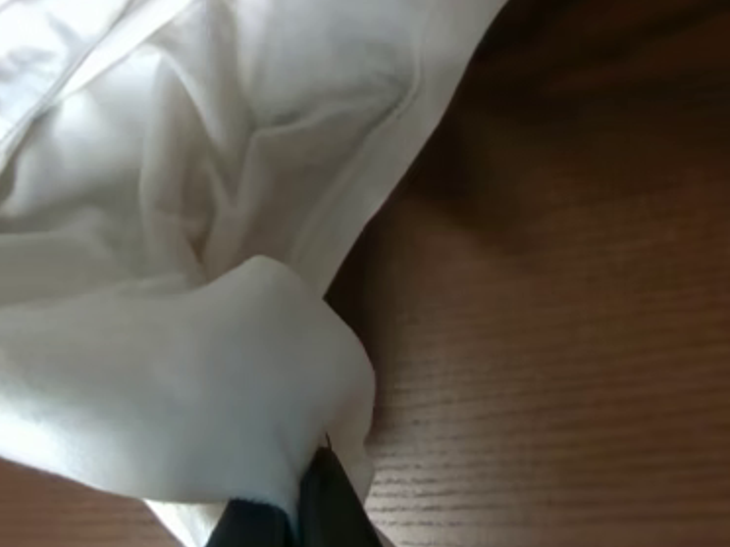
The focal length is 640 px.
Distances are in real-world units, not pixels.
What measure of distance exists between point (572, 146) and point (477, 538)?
134 mm

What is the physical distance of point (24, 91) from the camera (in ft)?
0.717

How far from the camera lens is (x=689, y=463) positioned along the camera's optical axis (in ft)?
0.696

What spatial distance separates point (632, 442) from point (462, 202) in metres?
0.094

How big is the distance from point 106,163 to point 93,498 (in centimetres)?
12.9

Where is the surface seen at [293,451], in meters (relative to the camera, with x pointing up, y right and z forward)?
(-0.026, -0.011, 0.092)

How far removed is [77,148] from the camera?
0.733ft

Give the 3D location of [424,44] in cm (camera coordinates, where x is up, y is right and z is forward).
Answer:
(7.3, 1.8, 20.5)

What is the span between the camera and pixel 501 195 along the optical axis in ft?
0.694

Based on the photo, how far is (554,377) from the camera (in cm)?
21.5

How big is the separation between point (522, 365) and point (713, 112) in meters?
0.096

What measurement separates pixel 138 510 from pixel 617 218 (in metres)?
0.199

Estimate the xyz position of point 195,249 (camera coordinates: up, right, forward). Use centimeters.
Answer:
(0.8, -6.0, 21.9)

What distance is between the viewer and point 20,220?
229 millimetres

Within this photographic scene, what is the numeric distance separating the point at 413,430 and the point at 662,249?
98 mm

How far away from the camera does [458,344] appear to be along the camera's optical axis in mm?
217

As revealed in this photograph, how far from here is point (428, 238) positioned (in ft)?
0.706

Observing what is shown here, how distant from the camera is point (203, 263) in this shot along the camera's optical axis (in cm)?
21.8
